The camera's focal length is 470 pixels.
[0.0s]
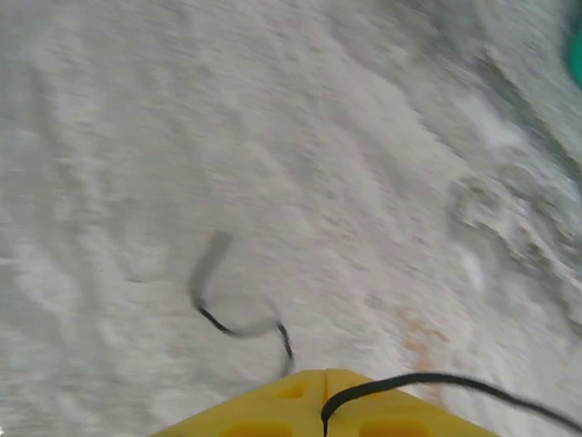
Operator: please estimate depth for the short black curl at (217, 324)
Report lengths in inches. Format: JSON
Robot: {"result_in": 6.4}
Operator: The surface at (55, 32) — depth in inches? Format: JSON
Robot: {"result_in": 5.9}
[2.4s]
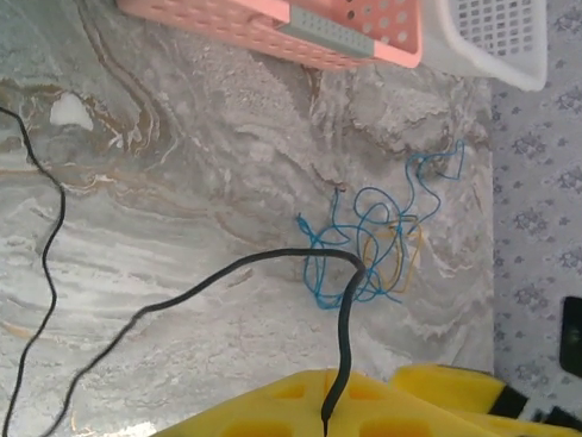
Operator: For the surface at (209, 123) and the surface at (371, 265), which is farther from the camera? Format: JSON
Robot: {"result": "surface at (371, 265)"}
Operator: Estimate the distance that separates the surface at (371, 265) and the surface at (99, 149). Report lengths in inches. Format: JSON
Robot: {"result_in": 10.5}
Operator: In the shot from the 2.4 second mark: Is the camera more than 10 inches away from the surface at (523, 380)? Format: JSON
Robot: {"result": true}
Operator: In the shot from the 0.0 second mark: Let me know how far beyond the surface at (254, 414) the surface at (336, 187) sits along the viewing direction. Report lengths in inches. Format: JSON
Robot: {"result_in": 4.1}
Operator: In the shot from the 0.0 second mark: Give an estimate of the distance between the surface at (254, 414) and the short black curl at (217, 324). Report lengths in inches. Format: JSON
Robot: {"result_in": 3.6}
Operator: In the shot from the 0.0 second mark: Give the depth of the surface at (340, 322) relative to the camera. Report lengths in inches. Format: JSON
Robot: {"result_in": 6.9}
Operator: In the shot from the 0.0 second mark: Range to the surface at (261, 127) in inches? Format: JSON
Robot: {"result_in": 6.7}
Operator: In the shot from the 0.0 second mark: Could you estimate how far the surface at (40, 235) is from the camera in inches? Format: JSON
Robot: {"result_in": 5.8}
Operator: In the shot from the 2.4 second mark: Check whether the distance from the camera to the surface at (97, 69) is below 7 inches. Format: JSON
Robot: {"result": false}
